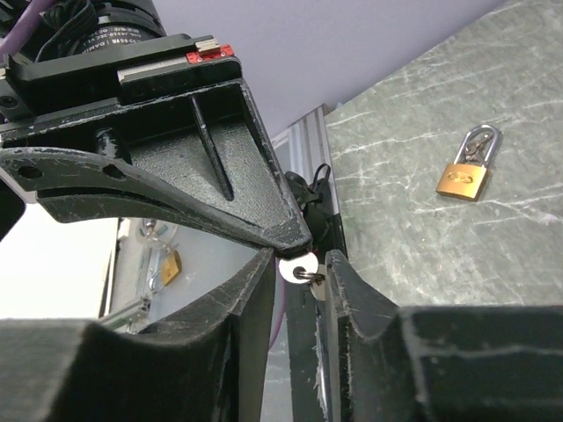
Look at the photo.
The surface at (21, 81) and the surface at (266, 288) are 12.5 cm apart.
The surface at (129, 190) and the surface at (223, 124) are 4.9 cm apart.
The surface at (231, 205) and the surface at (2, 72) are 9.7 cm apart.
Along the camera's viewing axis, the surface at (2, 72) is 15.0 cm out.
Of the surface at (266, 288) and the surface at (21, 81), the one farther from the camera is the surface at (21, 81).
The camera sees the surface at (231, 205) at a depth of 15.5 cm.
